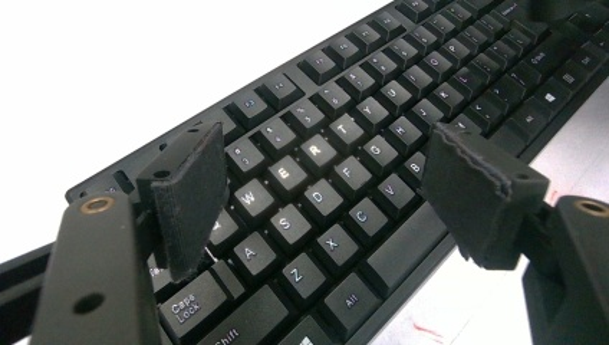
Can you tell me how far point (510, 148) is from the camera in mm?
161

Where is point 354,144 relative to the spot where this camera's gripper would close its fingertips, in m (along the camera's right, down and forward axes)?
(0.019, -0.009, 0.045)

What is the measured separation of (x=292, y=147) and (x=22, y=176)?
133 mm

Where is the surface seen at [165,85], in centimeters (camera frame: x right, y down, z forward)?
(-8.2, -5.1, 18.3)

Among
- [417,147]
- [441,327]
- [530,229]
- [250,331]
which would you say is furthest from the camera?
[417,147]

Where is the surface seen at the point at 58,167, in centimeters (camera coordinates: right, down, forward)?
(-12.3, -0.3, 15.5)

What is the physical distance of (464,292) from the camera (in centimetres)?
14.4

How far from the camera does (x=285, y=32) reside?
212 mm

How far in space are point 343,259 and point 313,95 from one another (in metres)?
0.09

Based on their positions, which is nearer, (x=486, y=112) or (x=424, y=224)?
(x=424, y=224)

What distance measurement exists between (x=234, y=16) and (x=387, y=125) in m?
0.13

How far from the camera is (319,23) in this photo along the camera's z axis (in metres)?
0.22

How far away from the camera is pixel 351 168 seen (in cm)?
14.5

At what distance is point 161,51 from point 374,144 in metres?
0.14

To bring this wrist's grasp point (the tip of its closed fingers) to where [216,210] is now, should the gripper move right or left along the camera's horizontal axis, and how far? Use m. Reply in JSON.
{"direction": "left", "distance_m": 0.033}

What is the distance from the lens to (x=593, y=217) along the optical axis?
6.5 cm

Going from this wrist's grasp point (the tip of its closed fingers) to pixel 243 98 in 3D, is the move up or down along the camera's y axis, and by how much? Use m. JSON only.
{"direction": "up", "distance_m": 0.032}

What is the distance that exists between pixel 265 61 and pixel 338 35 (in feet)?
0.16

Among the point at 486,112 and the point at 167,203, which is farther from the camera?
the point at 486,112

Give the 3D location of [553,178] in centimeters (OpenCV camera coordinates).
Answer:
(14.2, 0.4, 17.7)

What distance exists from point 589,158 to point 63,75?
0.31 meters

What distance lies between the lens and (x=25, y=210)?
14.4 centimetres

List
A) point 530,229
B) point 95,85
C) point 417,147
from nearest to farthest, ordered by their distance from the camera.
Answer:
point 530,229 → point 417,147 → point 95,85

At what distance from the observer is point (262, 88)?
0.532 ft

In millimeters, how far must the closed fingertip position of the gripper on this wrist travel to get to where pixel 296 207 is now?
35

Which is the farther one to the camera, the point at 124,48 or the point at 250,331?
the point at 124,48

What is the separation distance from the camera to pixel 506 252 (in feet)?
0.25
